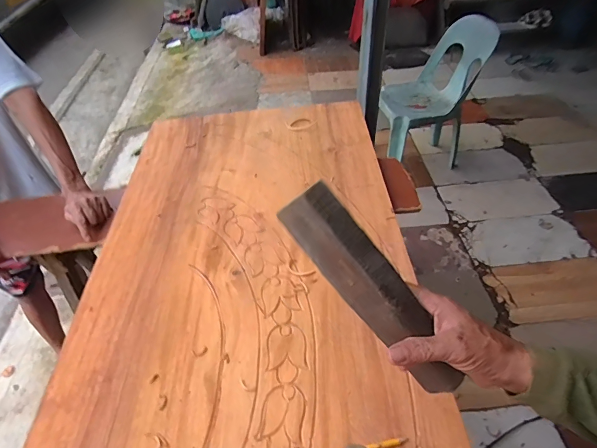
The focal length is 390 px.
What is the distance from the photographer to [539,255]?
1.841 m

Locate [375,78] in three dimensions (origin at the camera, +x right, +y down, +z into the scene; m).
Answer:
(0.227, -0.428, 1.137)

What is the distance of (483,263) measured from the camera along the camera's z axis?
72.03 inches

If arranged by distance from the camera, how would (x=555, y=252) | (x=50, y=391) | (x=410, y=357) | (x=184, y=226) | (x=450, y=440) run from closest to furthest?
(x=410, y=357) < (x=450, y=440) < (x=50, y=391) < (x=184, y=226) < (x=555, y=252)

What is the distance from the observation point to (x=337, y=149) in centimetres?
94.4

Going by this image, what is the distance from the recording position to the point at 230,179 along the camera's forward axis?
89.3 cm

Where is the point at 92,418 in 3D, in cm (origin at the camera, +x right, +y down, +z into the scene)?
(-29.1, 27.5, 54.6)

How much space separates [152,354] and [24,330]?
67.46 inches

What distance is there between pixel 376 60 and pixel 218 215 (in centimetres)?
66.5

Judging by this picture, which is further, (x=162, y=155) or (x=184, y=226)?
(x=162, y=155)

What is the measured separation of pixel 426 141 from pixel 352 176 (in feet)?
6.034

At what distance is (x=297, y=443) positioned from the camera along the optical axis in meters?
0.499

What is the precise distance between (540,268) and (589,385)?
1696mm

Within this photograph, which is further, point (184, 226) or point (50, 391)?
point (184, 226)

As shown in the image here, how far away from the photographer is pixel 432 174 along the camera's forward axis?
2.457 meters

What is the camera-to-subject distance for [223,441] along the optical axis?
509mm

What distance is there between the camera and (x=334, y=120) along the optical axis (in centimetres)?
103.4

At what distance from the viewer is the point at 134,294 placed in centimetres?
68.9

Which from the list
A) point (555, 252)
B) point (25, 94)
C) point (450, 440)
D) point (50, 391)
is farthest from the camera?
point (555, 252)

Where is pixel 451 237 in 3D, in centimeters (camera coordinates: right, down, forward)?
(77.6, 7.0, 194.4)

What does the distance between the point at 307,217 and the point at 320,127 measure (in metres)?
0.673

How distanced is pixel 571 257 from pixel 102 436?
202.7 cm

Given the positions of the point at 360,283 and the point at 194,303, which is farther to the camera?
the point at 194,303
